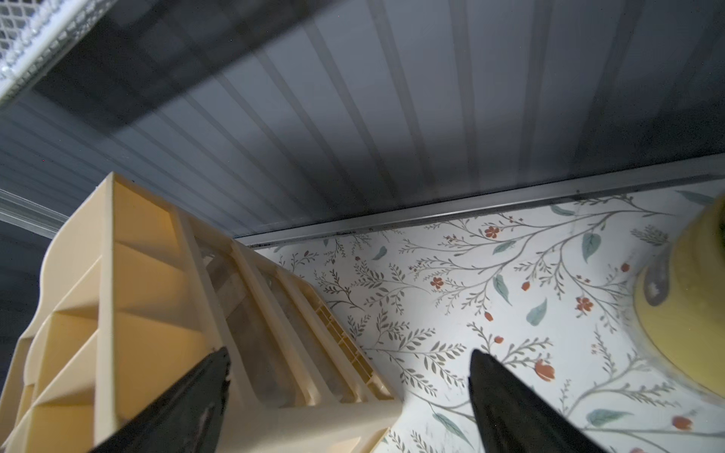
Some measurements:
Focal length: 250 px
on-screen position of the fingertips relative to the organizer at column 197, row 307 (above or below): below
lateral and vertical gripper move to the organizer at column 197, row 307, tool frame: left: 4.0 inches, then down: 1.3 inches
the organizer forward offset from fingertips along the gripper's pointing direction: 2.5 inches
